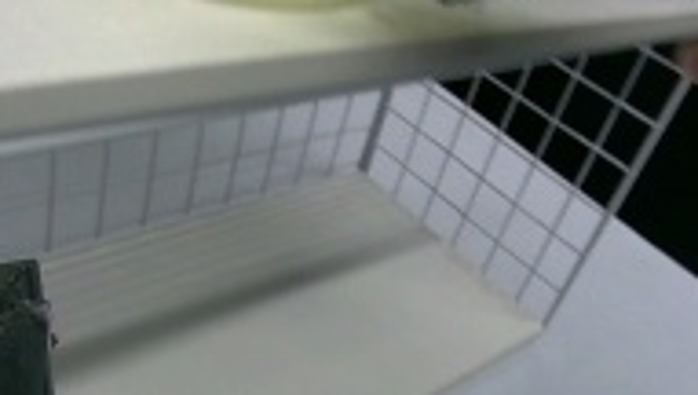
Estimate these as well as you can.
Q: Which is the far one, the spot at pixel (363, 261) or the spot at pixel (202, 298)?
A: the spot at pixel (363, 261)
Q: How far off is the spot at pixel (476, 162) from whoever took this picture?
A: 589 millimeters
Q: At what distance from the camera does the spot at pixel (188, 363) appear?
A: 340 millimeters
Q: Am I right that the spot at pixel (316, 239) is closer to the camera than the spot at pixel (316, 82), or not?
A: no
Q: Estimate depth: the spot at pixel (316, 85).
A: 182 millimeters
Q: how far between the spot at pixel (202, 298) and the spot at pixel (316, 239)
A: 84 millimeters
